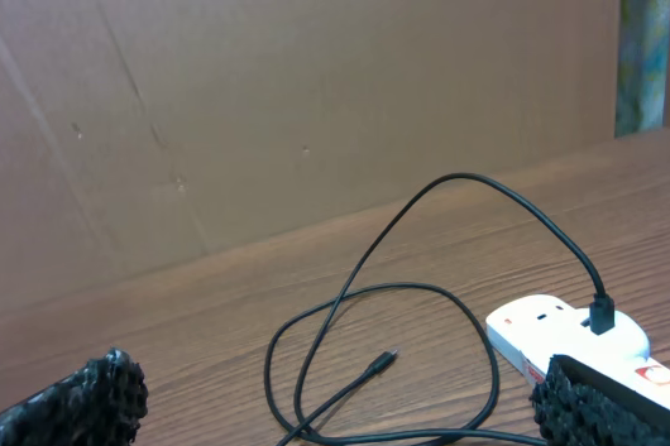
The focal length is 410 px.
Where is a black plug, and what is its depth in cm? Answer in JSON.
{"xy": [601, 308], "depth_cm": 25.7}
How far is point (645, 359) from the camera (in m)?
0.239
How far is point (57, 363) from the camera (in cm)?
49.4
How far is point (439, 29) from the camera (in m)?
0.551
